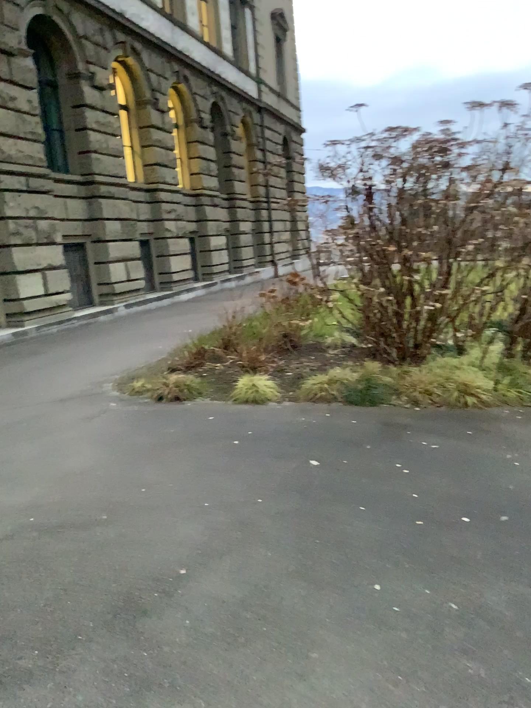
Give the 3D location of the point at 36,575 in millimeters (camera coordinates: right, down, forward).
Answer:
(-1108, 1112, 2857)

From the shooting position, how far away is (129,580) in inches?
109

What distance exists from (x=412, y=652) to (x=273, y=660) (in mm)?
517

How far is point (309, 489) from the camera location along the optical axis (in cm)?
362

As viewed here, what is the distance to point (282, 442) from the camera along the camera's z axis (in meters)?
4.44

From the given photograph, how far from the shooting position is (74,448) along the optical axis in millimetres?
4621

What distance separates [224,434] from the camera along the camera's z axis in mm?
4695

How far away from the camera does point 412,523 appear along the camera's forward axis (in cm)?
316

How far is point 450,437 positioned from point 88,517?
259cm

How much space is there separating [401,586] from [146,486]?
1825 mm

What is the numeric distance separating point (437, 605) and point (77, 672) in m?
1.45

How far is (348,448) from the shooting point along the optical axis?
14.0ft

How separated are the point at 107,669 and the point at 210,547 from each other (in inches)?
34.7

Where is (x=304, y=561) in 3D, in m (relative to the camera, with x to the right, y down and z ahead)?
(0.19, 1.04, 2.84)

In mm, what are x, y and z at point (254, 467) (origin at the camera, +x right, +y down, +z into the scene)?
(-67, 826, 4012)

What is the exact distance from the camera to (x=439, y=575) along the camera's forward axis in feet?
8.79

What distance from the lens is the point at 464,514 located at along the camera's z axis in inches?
127
